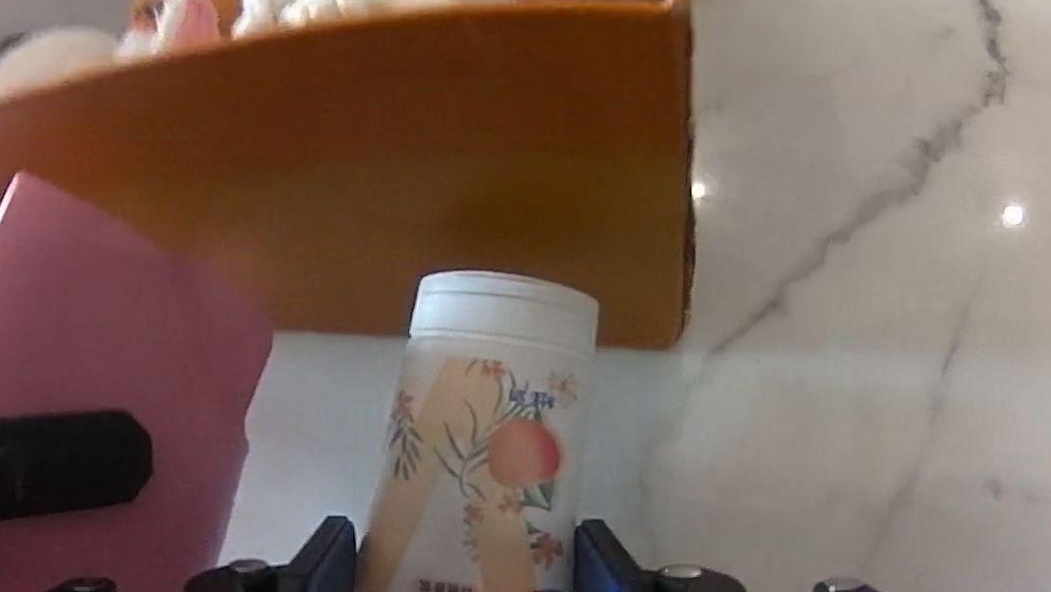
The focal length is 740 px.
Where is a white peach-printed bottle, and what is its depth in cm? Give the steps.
Location: (480, 458)
Edges: (387, 451), (576, 486)
Size in pixels = sqrt((576 - 387)**2 + (486 - 451)**2) = 192 px
Physical size ~ 3.5 cm
Depth = focal length * physical size / size in pixels = 740 * 3.5 / 192 = 13.5 cm
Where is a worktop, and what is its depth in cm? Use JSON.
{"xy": [924, 191], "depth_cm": 21.5}
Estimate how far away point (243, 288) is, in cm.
22.4
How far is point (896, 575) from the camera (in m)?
0.167
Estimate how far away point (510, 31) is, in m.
0.122
